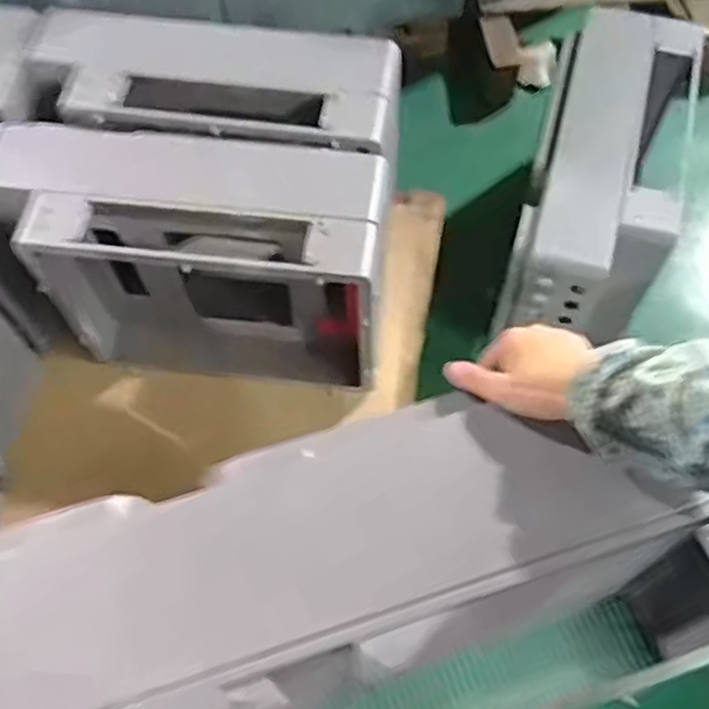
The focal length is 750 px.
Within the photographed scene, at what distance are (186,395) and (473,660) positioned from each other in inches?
25.36

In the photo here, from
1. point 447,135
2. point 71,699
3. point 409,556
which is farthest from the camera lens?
point 447,135

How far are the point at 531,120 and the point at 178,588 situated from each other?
1424 mm

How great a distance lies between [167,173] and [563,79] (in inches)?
26.65

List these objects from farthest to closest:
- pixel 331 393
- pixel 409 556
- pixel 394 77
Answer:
pixel 331 393
pixel 394 77
pixel 409 556

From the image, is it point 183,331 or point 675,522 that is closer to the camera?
point 675,522

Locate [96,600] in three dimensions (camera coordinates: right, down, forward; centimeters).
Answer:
(-18.2, 17.3, 52.8)

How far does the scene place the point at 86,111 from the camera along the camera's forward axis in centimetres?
110.3

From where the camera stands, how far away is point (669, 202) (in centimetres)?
112.1

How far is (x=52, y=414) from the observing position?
1248mm

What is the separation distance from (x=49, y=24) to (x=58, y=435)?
25.81 inches

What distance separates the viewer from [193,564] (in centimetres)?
56.2

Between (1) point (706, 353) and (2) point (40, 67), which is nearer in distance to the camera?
(1) point (706, 353)

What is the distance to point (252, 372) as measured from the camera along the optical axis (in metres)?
1.340

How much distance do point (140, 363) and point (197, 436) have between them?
173 millimetres

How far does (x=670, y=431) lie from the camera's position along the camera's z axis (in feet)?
1.500

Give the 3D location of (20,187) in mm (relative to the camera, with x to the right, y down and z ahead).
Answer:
(-477, -238, 1074)

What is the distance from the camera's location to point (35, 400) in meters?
1.259

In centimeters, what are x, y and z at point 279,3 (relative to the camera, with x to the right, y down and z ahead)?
(-16.6, -77.8, 167.3)

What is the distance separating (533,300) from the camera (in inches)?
47.43

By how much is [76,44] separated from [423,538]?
98.6 cm

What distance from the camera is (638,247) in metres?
1.174

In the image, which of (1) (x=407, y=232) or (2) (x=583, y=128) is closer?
(2) (x=583, y=128)
